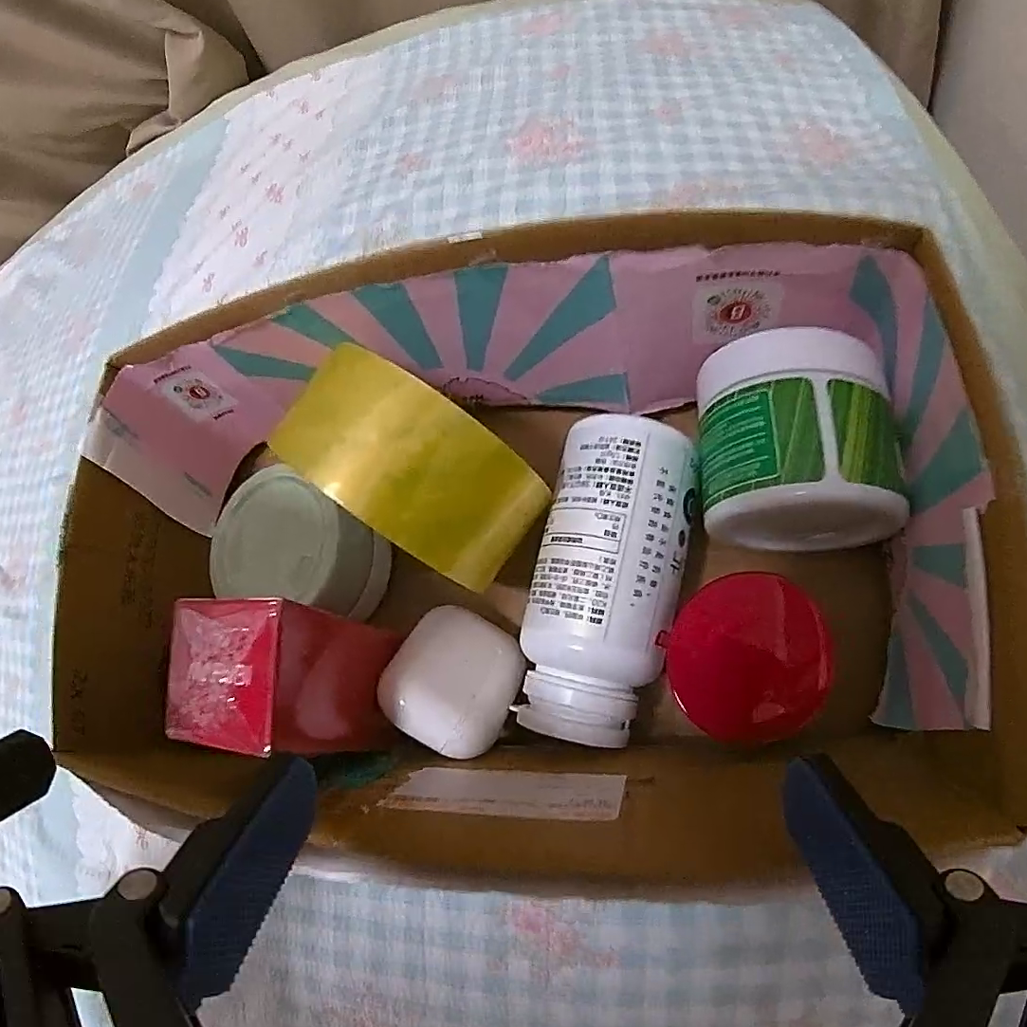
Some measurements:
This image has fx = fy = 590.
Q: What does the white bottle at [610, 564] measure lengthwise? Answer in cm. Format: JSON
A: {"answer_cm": 10.7}
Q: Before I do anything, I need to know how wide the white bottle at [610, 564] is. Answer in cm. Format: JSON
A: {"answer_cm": 4.6}
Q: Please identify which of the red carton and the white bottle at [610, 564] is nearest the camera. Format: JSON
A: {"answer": "red carton"}
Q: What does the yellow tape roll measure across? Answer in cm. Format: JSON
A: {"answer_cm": 4.2}
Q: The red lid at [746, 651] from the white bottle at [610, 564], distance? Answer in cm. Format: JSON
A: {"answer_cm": 4.9}
